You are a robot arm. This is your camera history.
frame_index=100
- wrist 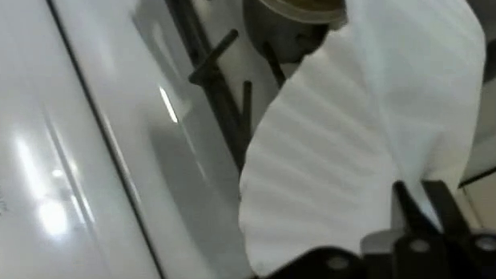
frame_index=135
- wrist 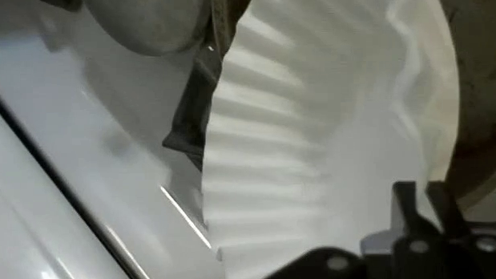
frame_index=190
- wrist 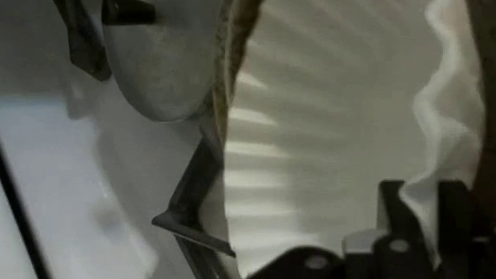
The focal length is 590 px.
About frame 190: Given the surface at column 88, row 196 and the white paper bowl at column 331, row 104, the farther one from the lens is the surface at column 88, row 196.
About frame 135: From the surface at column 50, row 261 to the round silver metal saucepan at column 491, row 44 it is 35 centimetres.
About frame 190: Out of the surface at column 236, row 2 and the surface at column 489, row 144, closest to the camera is the surface at column 489, row 144.
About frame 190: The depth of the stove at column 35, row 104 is 57 centimetres.
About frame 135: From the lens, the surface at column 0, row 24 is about 59 centimetres away.
